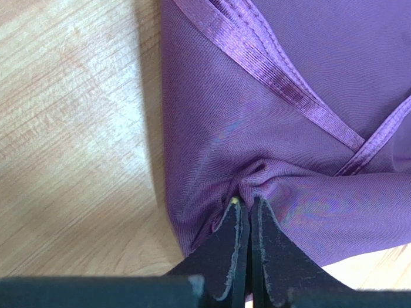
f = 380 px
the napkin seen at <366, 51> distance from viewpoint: 17.9 cm
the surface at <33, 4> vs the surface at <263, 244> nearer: The surface at <263, 244>
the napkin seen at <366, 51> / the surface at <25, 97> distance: 14.8 cm
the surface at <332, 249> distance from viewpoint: 17.4 cm
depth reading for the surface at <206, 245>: 9.6 cm
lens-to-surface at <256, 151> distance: 15.8 cm
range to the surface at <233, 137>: 15.1 cm
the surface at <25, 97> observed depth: 12.1 cm
